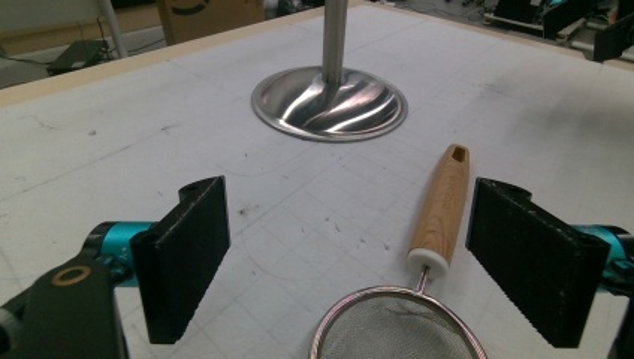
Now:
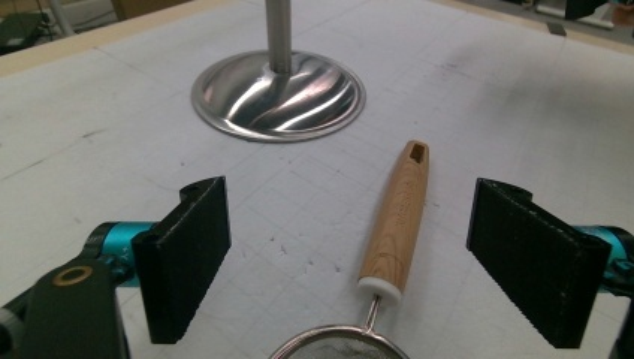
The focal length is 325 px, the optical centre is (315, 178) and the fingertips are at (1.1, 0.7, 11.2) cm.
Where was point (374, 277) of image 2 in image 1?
[424, 248]
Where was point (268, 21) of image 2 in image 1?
[324, 40]
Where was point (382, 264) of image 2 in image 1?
[430, 238]
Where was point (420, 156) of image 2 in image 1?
[461, 157]
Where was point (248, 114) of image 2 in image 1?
[302, 116]
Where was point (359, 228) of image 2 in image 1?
[405, 215]
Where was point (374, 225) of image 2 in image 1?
[419, 213]
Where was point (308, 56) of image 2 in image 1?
[353, 71]
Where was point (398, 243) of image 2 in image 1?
[444, 223]
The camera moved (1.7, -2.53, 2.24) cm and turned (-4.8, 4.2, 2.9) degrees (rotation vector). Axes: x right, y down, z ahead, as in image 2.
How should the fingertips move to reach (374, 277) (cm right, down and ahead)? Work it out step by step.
In image 1: (424, 248)
Lens distortion: small
Corrected for the turn = (424, 248) rotated by (4.8, -4.2, -2.9) degrees = (399, 214)
Disparity in y = 214 - 277 = -63 px
Pixels from centre = 214 - 178 = 36 px
Depth = (focal length × move down - pixels from centre × move ahead) / disparity = (325 × (-2.53) - 36 × 2.24) / (-63) = (-822.25 - 80.64) / (-63) = -902.89 / (-63) = 14.3 cm
Right of the camera = (x - centre x) × depth / focal length = (374 - 315) × 14.3 / 325 = 2.6 cm
Down from the camera = (y - centre y) × depth / focal length = (277 - 178) × 14.3 / 325 = 4.4 cm
From the fingertips = (right, down, depth) - fingertips = (2.6, 4.4, 14.3) - (1.1, 0.7, 11.2) = (1.5, 3.7, 3.1) cm
Would the fingertips close on that exact spot? no
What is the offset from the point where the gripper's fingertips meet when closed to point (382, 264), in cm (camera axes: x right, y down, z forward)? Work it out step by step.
In image 1: (430, 238)
Lens distortion: small
Corrected for the turn = (430, 238) rotated by (4.8, -4.2, -2.9) degrees = (405, 204)
Disparity in y = 204 - 264 = -60 px
Pixels from centre = 204 - 178 = 26 px
Depth = (focal length × move down - pixels from centre × move ahead) / disparity = (325 × (-2.53) - 26 × 2.24) / (-60) = (-822.25 - 58.24) / (-60) = -880.49 / (-60) = 14.7 cm
Right of the camera = (x - centre x) × depth / focal length = (382 - 315) × 14.7 / 325 = 3.0 cm
Down from the camera = (y - centre y) × depth / focal length = (264 - 178) × 14.7 / 325 = 3.9 cm
From the fingertips = (right, down, depth) - fingertips = (3.0, 3.9, 14.7) - (1.1, 0.7, 11.2) = (1.9, 3.2, 3.5) cm
Would the fingertips close on that exact spot? no
